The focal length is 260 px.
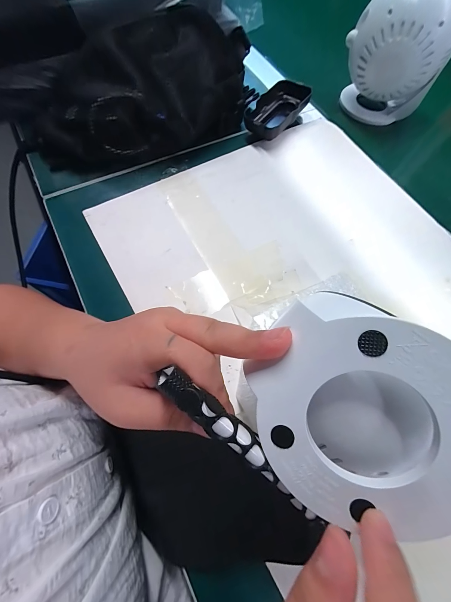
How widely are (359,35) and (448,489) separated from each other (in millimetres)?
457

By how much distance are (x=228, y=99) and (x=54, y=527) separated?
0.434 meters

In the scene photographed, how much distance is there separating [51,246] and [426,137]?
1.131 meters

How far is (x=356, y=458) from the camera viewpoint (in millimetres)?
125

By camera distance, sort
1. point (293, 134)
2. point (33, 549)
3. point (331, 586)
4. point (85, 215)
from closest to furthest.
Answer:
point (331, 586) → point (33, 549) → point (85, 215) → point (293, 134)

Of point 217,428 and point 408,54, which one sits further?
point 408,54

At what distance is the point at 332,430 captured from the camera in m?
0.128

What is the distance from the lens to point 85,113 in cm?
28.7

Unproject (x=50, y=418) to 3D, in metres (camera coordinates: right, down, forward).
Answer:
(-0.127, 0.085, 0.189)

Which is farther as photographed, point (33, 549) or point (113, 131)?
point (113, 131)

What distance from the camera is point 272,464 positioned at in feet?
0.401

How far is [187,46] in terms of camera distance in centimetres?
30.5

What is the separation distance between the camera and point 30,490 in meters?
0.148

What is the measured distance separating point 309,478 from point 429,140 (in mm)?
856

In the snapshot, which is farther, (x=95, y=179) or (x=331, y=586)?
(x=95, y=179)

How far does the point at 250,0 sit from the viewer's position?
0.349 m

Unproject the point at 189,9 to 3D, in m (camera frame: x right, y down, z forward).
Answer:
(-0.043, -0.349, 0.312)

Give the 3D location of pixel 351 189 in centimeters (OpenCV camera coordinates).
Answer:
(15.9, -14.1, 33.0)

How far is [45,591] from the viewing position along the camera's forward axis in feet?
0.433

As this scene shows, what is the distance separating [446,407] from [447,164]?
2.792ft

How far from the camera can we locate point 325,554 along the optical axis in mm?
102

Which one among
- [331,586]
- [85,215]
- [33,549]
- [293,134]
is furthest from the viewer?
[293,134]

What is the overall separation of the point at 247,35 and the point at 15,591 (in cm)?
59.8
